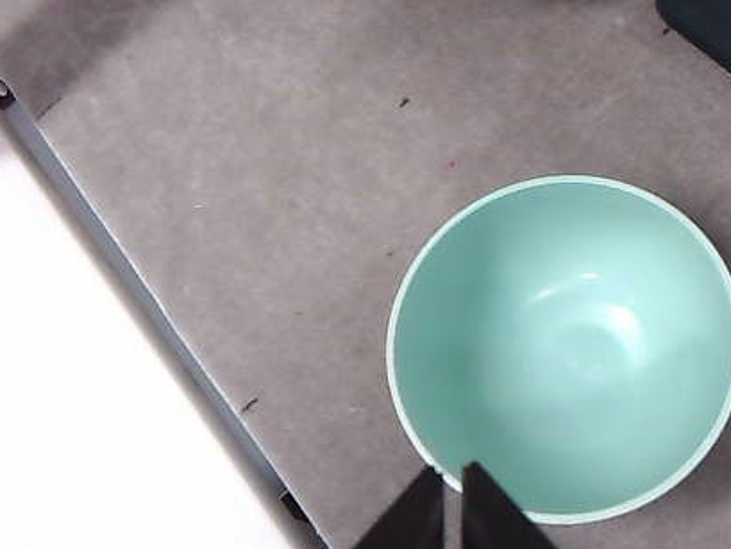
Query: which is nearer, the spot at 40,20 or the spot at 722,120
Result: The spot at 722,120
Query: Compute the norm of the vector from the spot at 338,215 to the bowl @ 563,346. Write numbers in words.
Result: Five inches
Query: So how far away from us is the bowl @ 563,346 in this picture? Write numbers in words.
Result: Thirteen inches
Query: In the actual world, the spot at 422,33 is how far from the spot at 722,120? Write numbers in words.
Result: Six inches
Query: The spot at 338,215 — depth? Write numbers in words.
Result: Fifteen inches
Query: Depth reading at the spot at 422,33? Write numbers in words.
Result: Sixteen inches
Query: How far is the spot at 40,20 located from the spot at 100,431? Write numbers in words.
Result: Ten inches
